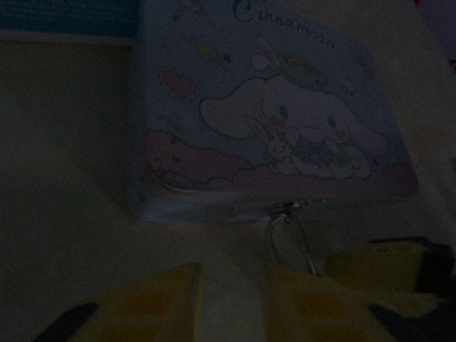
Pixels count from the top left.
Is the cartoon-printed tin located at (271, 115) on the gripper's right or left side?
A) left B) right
B
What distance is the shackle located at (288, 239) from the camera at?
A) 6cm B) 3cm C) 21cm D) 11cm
C
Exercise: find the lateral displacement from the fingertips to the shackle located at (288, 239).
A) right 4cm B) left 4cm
A
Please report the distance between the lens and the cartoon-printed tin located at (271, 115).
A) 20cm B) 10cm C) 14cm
C
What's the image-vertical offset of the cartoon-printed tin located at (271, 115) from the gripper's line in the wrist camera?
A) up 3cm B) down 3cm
A
